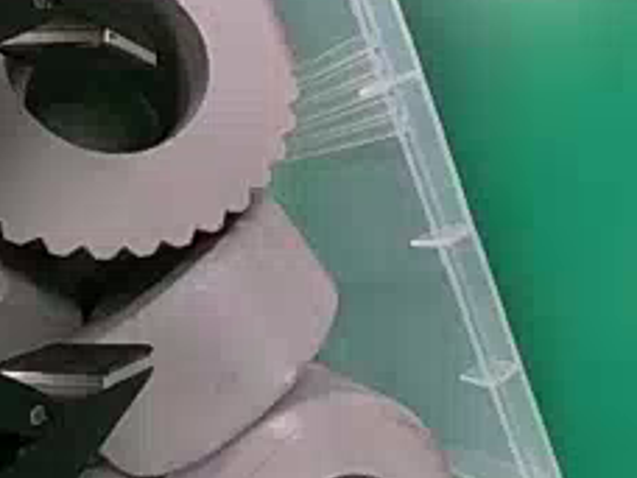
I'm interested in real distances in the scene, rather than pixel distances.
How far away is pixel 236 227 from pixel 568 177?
0.876ft

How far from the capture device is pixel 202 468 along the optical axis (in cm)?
19.6

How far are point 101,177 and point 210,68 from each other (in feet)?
0.140

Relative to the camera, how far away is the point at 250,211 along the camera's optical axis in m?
0.200

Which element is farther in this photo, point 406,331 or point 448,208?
point 406,331

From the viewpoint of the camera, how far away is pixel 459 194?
0.174 m

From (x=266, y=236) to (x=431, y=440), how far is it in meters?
0.093

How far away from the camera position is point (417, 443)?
20.8 cm

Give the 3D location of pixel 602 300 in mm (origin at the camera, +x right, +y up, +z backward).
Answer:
(194, -43, -392)

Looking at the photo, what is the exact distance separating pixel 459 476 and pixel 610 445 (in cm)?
23.2

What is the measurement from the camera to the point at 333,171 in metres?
0.213

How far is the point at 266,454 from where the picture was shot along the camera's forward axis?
18.9 cm

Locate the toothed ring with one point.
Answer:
(238, 79)

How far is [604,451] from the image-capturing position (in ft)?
1.287

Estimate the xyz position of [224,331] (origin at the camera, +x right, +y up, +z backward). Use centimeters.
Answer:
(-2.7, -2.7, -18.6)

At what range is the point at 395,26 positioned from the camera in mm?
166

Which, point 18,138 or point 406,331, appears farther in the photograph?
point 406,331

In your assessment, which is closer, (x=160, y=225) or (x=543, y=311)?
(x=160, y=225)
